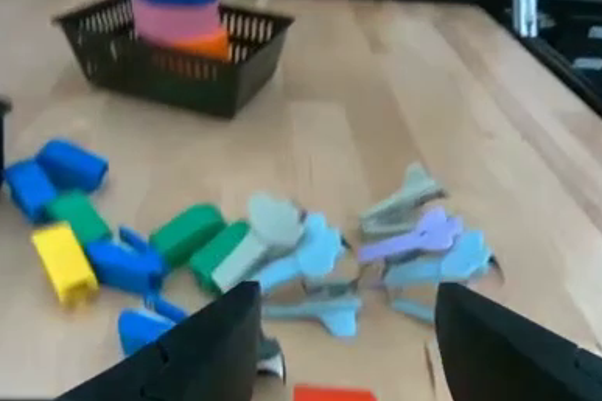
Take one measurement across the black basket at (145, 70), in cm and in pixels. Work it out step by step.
Physical size ≈ 16.0 cm
Opposite edges: (65, 33), (275, 70)
Apparent size = √((275 − 65)² + (70 − 33)²) = 213 px
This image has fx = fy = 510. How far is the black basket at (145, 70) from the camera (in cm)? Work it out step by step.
Distance = focal length × physical size ÷ apparent size = 510 × 16.0 ÷ 213 = 38.3 cm
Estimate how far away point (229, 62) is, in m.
0.344
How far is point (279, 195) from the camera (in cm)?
32.1
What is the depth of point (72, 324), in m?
0.231
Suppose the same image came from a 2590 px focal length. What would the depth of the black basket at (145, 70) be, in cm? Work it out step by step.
Distance = focal length × physical size ÷ apparent size = 2590 × 16.0 ÷ 213 = 194.6 cm
